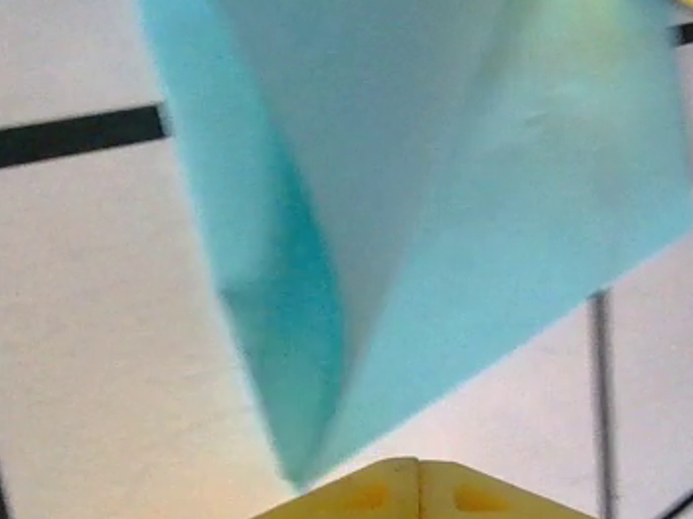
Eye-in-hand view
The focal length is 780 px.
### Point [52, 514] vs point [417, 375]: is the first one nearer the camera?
Yes.

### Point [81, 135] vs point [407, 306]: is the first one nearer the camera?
Yes.

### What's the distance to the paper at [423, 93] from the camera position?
Around 4.2 inches.

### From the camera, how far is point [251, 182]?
Around 3.7 inches.

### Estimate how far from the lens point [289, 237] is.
Around 3.9 inches.

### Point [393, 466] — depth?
Around 3.5 inches.

